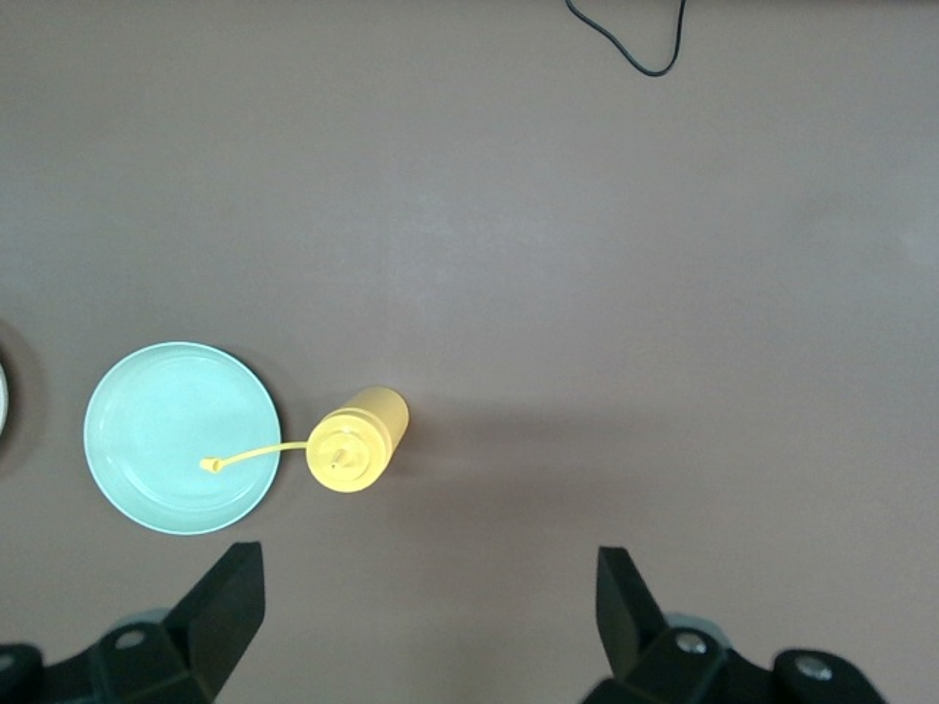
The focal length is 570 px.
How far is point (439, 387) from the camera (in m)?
0.598
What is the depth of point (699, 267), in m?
0.595
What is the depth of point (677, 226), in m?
0.592
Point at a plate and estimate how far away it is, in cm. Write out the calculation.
Location: (173, 404)
Edges: (84, 438), (279, 438)
Apparent size = 279 − 84 = 195 px
Actual size ≈ 19.4 cm
Distance from the camera = focal length × actual size / apparent size = 570 × 19.4 / 195 = 56.7 cm
